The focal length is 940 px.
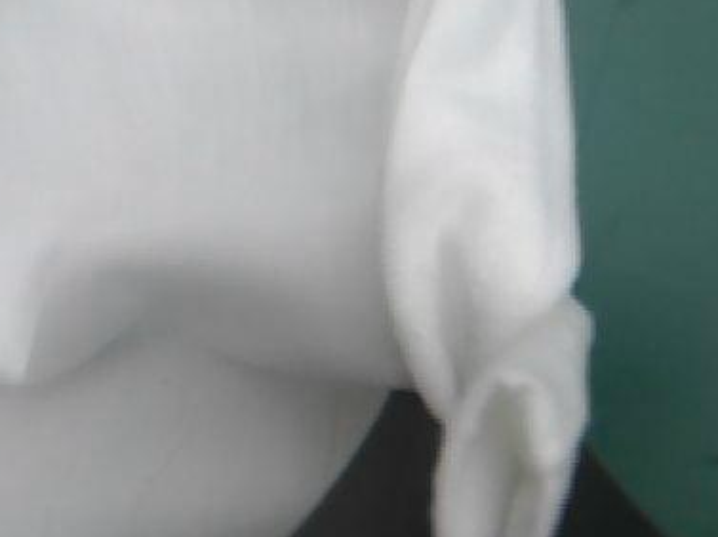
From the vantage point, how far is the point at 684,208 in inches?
7.11

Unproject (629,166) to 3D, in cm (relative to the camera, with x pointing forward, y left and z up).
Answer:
(18.1, -5.3, 2.0)

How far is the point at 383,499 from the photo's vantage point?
0.292 ft

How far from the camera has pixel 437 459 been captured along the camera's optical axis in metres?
0.10

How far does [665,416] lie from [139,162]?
0.11 m

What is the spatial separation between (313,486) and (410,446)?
0.05m

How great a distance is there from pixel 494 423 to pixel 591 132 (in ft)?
0.30

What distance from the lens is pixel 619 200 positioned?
0.18 meters

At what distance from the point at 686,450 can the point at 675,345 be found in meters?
0.02

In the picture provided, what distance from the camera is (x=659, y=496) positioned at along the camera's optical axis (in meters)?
0.19

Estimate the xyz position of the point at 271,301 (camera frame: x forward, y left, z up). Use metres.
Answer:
(0.148, 0.013, -0.005)

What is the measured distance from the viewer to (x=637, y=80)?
0.18 metres

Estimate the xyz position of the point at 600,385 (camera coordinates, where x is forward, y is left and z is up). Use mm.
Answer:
(185, -48, -23)

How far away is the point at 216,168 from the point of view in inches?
5.87

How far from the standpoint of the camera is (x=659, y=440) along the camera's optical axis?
0.608 ft

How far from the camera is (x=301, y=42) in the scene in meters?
0.15

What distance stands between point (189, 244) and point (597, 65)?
0.283 feet
